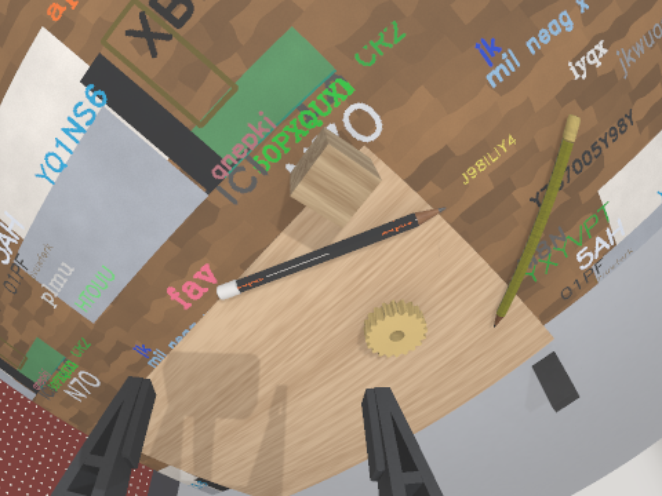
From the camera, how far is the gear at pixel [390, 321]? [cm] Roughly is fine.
approximately 23 centimeters

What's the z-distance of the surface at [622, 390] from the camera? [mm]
approximately 1997 millimeters

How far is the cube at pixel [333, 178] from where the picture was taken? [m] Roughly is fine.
approximately 0.16 meters

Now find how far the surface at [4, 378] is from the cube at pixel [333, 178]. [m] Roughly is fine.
approximately 0.34 meters

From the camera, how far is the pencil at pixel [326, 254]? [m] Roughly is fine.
approximately 0.20 meters

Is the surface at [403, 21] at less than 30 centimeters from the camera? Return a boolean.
true

